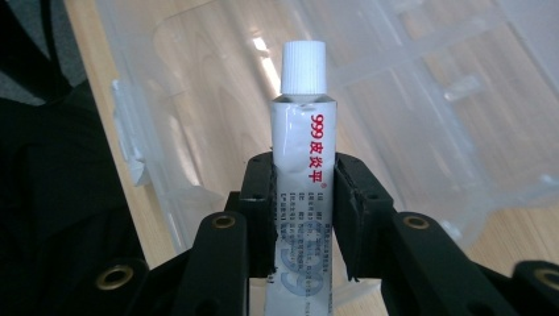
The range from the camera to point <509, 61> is 0.299 meters.
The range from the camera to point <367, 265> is 0.076 meters.
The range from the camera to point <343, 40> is 0.307 meters.
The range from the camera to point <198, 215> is 0.271 meters.
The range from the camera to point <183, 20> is 0.314 meters.
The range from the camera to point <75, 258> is 0.263 meters.
